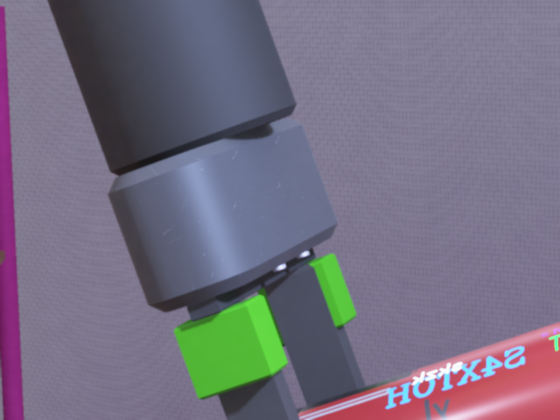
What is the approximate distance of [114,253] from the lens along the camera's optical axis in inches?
210.51

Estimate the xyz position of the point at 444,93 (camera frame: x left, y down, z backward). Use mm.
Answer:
(-303, -216, -4655)

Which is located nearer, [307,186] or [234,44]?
[234,44]

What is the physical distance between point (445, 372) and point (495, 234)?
12.223 feet

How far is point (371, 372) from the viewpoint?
485.9 cm

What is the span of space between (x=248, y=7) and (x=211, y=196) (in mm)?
85

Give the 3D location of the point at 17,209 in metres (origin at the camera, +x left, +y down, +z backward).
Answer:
(0.580, -0.001, -5.558)

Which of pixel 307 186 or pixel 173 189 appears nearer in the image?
pixel 173 189

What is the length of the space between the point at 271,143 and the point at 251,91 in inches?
1.53

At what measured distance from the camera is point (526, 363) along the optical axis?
87.7 centimetres

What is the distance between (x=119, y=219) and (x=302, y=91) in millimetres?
4055

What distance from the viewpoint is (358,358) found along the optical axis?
488.0 centimetres

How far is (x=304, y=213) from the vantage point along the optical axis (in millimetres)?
936

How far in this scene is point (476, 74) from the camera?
459.6 centimetres

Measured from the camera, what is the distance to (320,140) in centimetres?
488.8

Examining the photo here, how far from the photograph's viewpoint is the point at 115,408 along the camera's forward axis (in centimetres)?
539.6

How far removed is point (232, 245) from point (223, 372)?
1.77 inches

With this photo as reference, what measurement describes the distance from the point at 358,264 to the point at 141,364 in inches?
26.93

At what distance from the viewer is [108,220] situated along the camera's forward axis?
535.0cm

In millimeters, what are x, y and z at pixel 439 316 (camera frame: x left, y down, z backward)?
(-299, 199, -4721)
